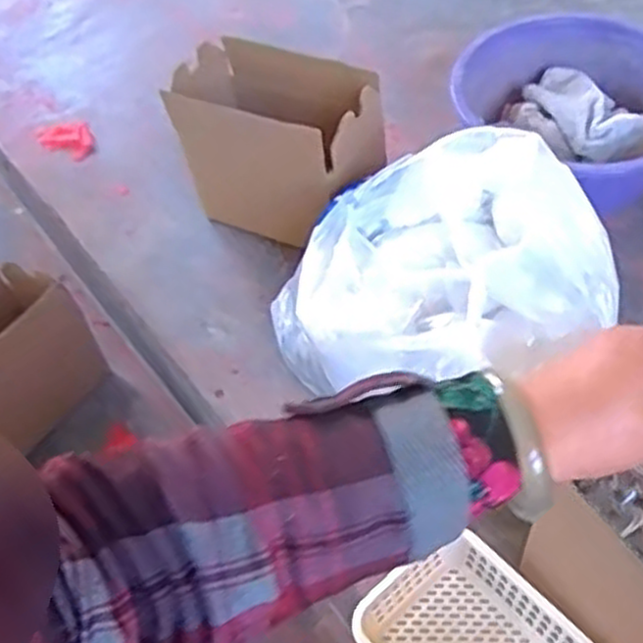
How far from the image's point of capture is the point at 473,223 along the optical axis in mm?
756

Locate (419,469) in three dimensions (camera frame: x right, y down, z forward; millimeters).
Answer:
(43, 64, 333)

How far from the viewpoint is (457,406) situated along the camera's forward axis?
0.35 metres

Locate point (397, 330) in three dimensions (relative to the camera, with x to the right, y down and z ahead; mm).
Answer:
(65, 9, 640)

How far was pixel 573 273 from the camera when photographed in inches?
28.32

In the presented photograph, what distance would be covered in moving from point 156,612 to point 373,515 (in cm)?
9.7

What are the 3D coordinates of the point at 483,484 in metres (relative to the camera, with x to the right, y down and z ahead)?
(0.073, 0.073, 0.338)

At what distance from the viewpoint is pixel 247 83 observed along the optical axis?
35.44 inches

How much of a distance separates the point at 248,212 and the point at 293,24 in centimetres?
43.0

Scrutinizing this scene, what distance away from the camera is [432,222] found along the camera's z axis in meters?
0.76

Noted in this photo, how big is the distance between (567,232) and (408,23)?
2.002ft

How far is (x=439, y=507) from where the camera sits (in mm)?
336

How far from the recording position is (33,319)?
3.037 ft

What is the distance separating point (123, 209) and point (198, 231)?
4.99 inches

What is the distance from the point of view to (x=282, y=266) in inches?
35.50

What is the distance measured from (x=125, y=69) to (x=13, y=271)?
382 mm

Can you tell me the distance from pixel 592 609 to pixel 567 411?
1.067ft

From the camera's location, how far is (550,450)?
0.34 meters
